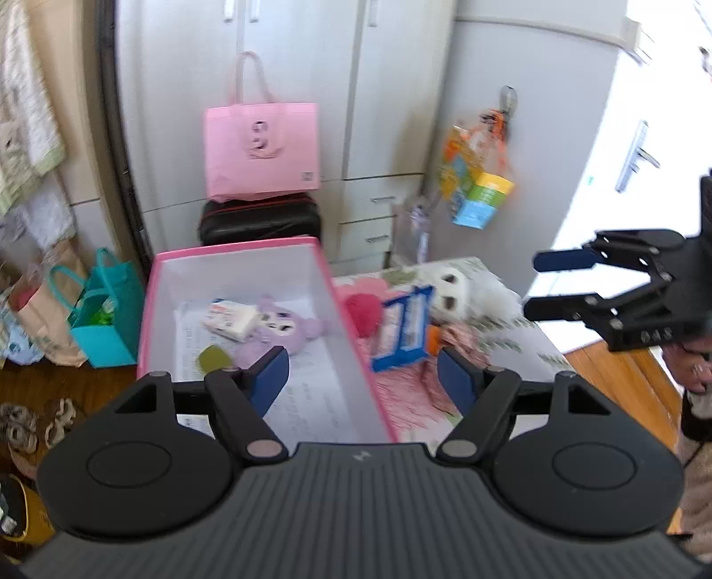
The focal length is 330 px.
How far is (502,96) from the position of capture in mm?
813

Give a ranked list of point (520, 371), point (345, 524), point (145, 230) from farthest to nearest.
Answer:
point (145, 230), point (520, 371), point (345, 524)

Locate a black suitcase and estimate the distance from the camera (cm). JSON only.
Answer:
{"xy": [260, 221], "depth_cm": 86.5}

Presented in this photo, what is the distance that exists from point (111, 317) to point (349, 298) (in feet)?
2.61

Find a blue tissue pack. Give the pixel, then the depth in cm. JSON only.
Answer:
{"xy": [403, 330], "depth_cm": 40.9}

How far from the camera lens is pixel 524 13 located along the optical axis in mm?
622

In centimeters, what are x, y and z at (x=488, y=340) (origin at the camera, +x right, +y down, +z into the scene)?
(19.3, 9.6, 46.3)

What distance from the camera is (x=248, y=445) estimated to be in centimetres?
6.2

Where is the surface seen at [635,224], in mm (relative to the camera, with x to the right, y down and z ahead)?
(872, -159, 770)

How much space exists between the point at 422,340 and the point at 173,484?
35.4 centimetres

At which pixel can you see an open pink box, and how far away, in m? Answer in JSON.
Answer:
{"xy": [151, 312], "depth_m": 0.296}

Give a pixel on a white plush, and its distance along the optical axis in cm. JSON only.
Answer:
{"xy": [463, 290], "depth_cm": 45.0}

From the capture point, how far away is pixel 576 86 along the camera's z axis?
0.57 m

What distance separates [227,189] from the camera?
2.677 feet

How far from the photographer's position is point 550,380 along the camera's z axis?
0.41 meters

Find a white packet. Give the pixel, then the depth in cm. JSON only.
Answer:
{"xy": [232, 319], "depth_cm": 38.1}

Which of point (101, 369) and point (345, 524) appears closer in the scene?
point (345, 524)

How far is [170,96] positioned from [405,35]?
2.405ft

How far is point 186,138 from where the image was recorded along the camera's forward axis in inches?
31.61

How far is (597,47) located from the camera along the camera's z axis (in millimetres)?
465

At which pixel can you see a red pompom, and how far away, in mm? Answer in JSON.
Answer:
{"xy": [363, 312], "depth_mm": 433}

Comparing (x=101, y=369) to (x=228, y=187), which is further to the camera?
(x=101, y=369)

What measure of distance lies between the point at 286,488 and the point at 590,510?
0.05 meters
